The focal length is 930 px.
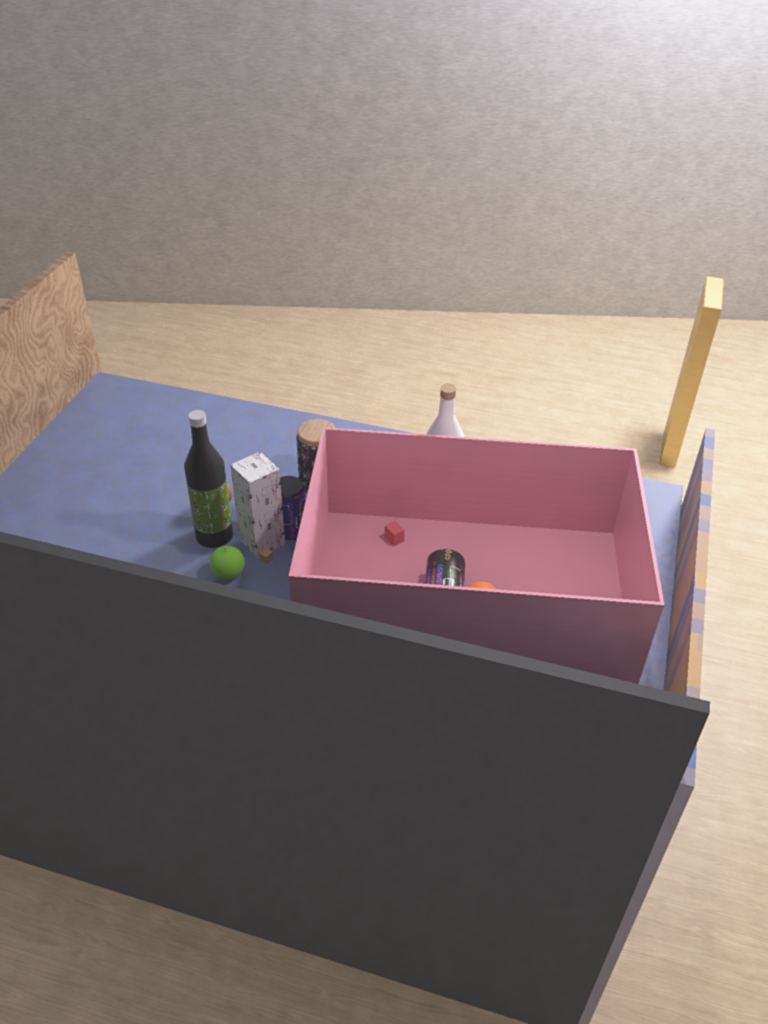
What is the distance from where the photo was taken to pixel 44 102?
365.5 centimetres

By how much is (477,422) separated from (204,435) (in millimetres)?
2031

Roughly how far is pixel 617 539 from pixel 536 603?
1.425ft

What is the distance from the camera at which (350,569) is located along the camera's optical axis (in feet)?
5.97

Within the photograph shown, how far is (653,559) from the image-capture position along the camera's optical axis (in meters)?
1.55

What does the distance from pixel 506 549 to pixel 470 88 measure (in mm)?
2412

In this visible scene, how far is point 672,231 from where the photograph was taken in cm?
393.7

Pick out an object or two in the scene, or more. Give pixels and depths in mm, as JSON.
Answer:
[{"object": "can", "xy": [292, 505], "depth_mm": 1815}, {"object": "block", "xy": [394, 533], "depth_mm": 1848}]

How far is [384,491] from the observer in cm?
188.8

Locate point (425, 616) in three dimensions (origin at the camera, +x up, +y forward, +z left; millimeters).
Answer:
(-173, 1540, -69)

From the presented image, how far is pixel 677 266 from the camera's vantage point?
4044 millimetres

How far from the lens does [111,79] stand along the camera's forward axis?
11.776 feet

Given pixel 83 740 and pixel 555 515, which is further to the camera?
pixel 555 515

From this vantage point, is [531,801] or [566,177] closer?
[531,801]

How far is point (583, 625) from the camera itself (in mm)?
1520

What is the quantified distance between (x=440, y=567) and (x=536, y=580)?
0.21 m

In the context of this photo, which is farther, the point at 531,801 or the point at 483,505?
the point at 483,505

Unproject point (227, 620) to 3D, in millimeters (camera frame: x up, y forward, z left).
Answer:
(-161, 1376, 232)
